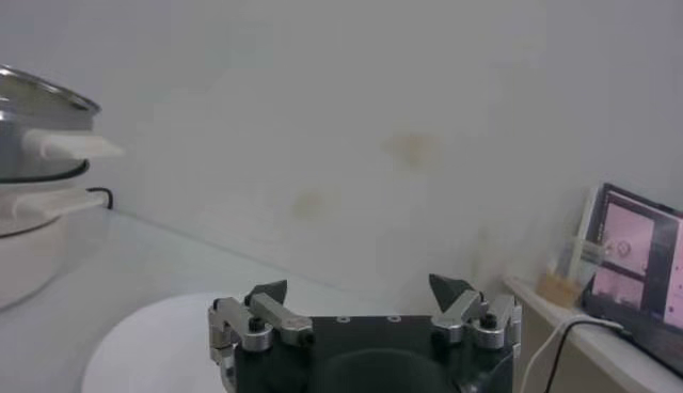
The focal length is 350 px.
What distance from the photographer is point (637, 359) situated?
48.4cm

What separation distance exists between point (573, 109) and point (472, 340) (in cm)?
68.9

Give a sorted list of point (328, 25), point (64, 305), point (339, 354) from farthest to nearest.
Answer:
point (328, 25)
point (64, 305)
point (339, 354)

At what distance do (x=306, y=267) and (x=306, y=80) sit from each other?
14.24 inches

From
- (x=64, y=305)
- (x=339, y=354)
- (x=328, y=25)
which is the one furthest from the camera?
(x=328, y=25)

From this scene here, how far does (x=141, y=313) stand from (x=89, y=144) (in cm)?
19.2

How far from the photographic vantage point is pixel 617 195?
68.2cm

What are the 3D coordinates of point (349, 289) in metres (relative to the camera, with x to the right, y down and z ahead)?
(0.011, 0.177, 0.721)

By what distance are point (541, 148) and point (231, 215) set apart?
0.623 meters

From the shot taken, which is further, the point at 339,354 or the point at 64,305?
the point at 64,305

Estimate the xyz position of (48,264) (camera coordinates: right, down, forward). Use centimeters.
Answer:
(-33.6, 6.9, 39.5)

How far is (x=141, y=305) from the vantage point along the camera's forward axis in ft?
1.471

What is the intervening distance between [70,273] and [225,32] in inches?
18.26

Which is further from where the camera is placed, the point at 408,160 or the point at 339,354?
the point at 408,160

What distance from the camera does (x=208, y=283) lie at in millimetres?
559

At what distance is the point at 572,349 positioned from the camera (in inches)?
20.38

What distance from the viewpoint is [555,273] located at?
61.2 cm

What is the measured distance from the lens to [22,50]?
0.638 metres

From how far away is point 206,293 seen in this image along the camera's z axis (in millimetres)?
491

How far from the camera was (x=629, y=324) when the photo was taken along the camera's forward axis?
64.1 cm

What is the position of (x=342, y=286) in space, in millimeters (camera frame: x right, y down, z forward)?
(-5, 170, 719)

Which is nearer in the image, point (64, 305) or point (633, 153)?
point (64, 305)

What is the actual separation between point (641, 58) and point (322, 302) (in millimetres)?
756
